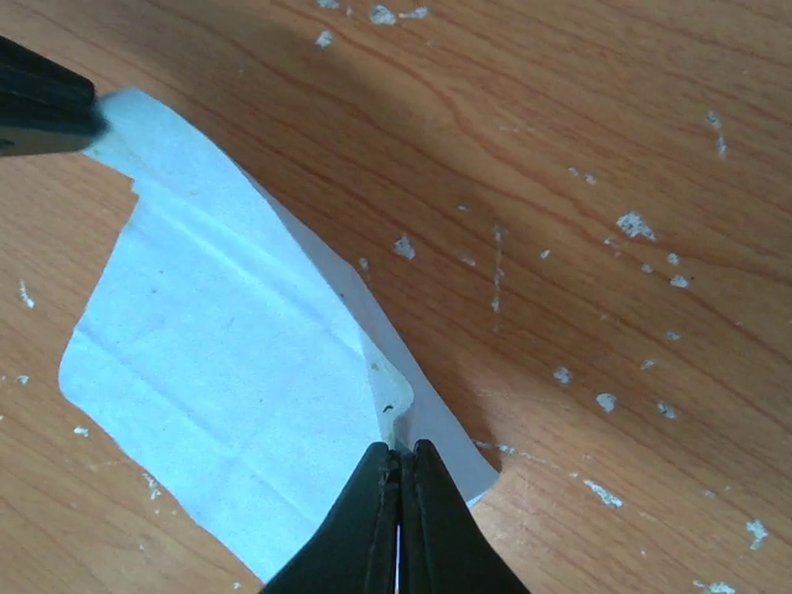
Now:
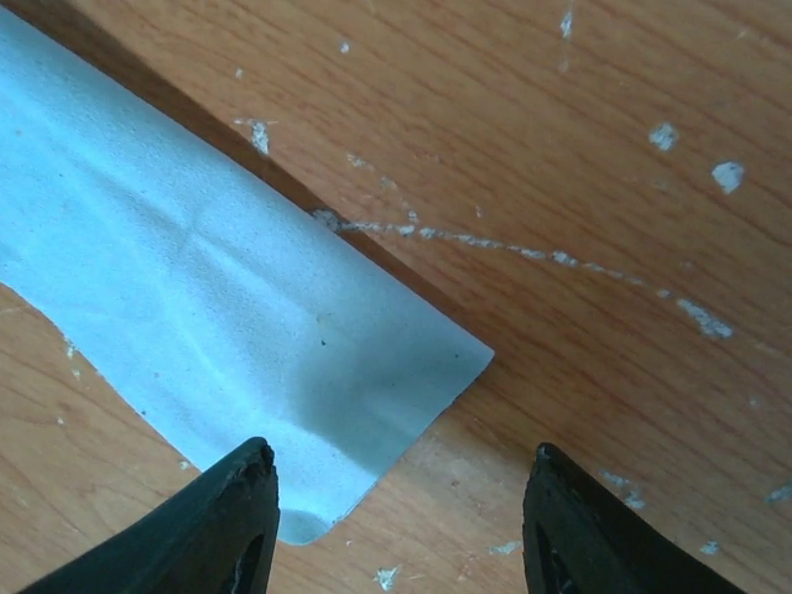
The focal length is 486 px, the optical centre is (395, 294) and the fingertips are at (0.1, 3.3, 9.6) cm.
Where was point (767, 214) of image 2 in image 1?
[635, 427]
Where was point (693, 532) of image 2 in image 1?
out of view
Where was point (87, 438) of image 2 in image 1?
[161, 561]
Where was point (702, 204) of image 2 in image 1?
[592, 419]
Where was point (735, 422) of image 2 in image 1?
[634, 567]
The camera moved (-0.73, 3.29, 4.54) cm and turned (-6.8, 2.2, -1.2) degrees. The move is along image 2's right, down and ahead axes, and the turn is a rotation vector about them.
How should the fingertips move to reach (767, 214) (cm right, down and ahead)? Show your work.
In image 1: (635, 427)
Lens distortion: small
With the camera's turn undone = (635, 427) rotated by (6.8, -2.2, 1.2) degrees = (604, 369)
Parallax in x = 604 - 767 = -163 px
Pixels from centre = 604 - 395 = 209 px
Depth = (focal length × move right - pixels from centre × move ahead) / parallax = (486 × (-0.73) - 209 × 4.54) / (-163) = (-354.78 - 948.86) / (-163) = -1303.64 / (-163) = 8.0 cm
Right of the camera = (x - centre x) × depth / focal length = (767 - 395) × 8.0 / 486 = 6.1 cm
Down from the camera = (y - centre y) × depth / focal length = (214 - 294) × 8.0 / 486 = -1.3 cm
Offset = (right, down, depth) - fingertips = (6.1, -1.3, 8.0) - (0.1, 3.3, 9.6) = (6.0, -4.6, -1.6) cm
Between the fingers? no
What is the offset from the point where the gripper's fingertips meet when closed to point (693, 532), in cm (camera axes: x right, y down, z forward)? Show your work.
In image 1: out of view, so can't triangulate
Depth ≈ 9.5 cm
Right of the camera = (x - centre x) × depth / focal length = (693 - 395) × 9.5 / 486 = 5.8 cm
Down from the camera = (y - centre y) × depth / focal length = (532 - 294) × 9.5 / 486 = 4.7 cm
Offset = (right, down, depth) - fingertips = (5.8, 4.7, 9.5) - (0.1, 3.3, 9.6) = (5.7, 1.4, -0.1) cm
Between the fingers? no
